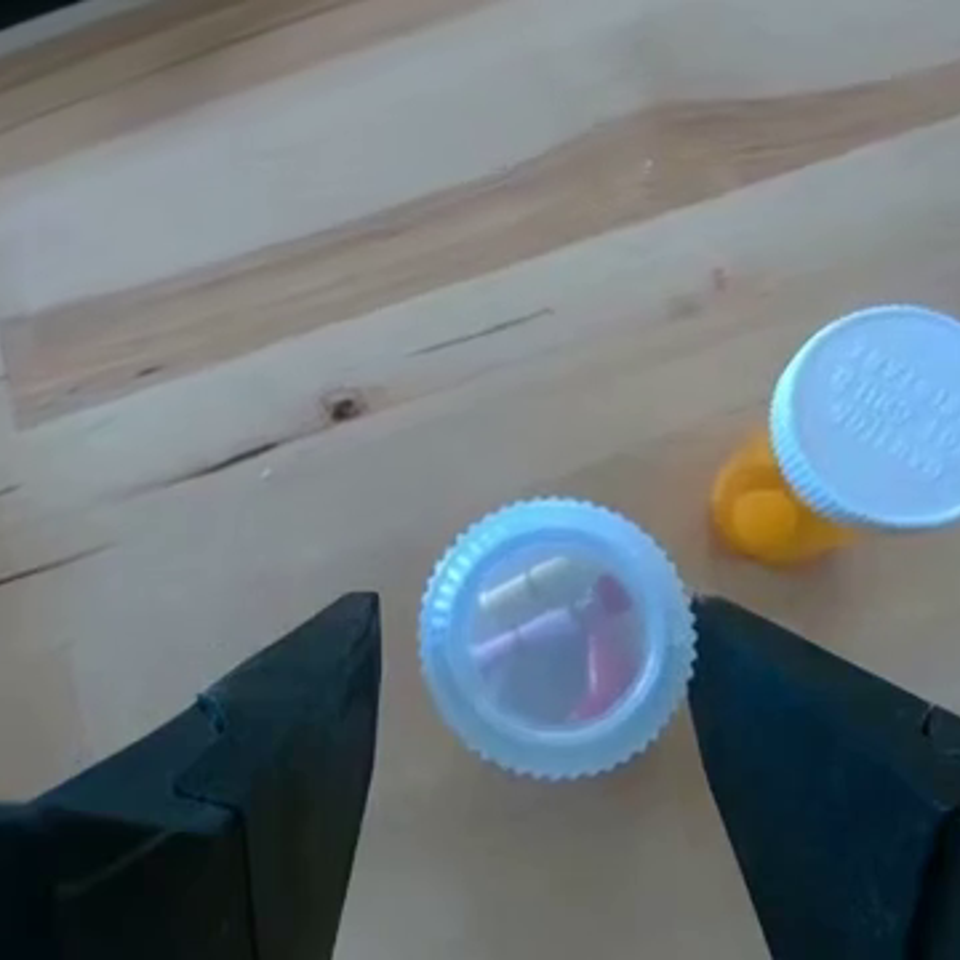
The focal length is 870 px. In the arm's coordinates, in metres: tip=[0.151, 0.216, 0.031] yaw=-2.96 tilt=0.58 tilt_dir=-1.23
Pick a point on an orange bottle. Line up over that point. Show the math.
Orange bottle: at (886, 441)
Going straight down, the gripper lands at: (549, 638)
Gap right in the picture ≈ 0.038 m
Gap up in the picture ≈ 0.020 m
Picture right, in the arm's axes = (cos(yaw), sin(yaw)) = (cos(-2.96), sin(-2.96)) = (-0.984, -0.181)
Picture up, in the arm's axes = (-sin(yaw), cos(yaw)) = (0.181, -0.984)
Move = gap right × picture right + gap up × picture up = 0.038 × (-0.984, -0.181) + 0.020 × (0.181, -0.984) = (-0.034, -0.027) m
Goal = tip + move = (0.151, 0.216) + (-0.034, -0.027) = (0.117, 0.189) m
Distance to move = √((-0.034)² + (-0.027)²) = 0.043 m
Lined up before moving (within 0.02 m)? 0.043 ≥ 0.02, so no
